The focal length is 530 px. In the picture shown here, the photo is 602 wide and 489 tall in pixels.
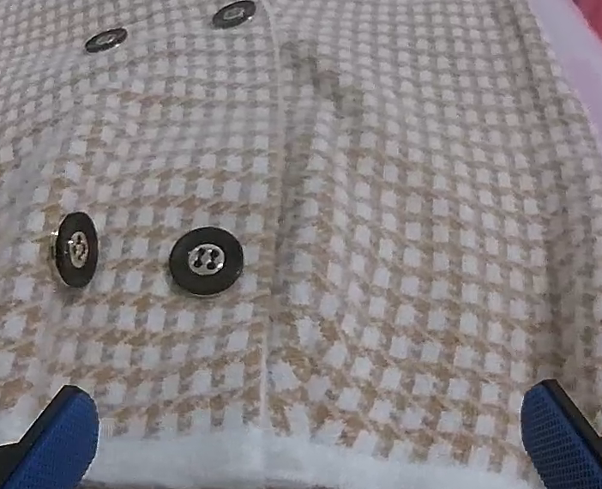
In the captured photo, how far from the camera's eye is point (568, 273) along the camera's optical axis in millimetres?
209

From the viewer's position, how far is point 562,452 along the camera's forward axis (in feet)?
0.282

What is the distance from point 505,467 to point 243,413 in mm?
97

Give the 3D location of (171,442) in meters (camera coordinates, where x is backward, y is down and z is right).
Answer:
(-0.164, 0.065, -0.043)

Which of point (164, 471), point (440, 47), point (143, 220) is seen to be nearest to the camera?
point (164, 471)

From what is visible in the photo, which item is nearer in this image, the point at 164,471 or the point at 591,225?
the point at 164,471

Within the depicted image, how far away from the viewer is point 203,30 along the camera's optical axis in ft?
0.909

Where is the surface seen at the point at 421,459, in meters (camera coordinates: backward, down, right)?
(-0.174, 0.076, 0.042)

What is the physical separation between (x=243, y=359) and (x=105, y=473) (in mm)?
63

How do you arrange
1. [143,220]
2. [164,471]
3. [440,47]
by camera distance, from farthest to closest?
[440,47], [143,220], [164,471]

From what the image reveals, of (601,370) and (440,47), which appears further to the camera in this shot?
(440,47)

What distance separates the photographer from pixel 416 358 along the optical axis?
194mm

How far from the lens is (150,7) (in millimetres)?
301

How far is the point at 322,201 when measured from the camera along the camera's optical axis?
0.202 metres

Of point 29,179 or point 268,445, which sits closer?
point 268,445

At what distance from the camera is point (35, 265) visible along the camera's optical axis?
0.186m

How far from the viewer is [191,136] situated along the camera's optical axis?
0.234 meters

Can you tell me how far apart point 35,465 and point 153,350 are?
4.17 inches

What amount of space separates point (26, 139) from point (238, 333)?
0.149 metres

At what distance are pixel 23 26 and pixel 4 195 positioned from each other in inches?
6.40

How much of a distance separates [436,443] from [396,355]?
36mm

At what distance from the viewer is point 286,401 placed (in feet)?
0.563

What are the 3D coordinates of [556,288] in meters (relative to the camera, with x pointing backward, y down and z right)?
(-0.209, 0.019, 0.109)
